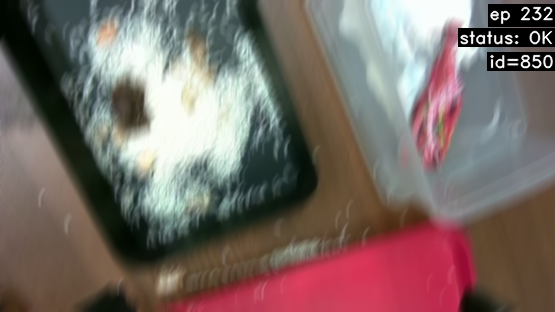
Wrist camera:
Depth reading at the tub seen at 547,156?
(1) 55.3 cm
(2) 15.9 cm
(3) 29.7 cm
3
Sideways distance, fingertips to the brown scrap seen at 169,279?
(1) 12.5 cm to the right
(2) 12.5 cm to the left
2
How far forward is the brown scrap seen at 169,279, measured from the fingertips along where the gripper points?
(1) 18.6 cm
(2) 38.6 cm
1
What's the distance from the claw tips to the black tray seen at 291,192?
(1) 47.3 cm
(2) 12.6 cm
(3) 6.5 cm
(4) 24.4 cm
4
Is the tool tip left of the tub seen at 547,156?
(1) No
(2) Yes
2
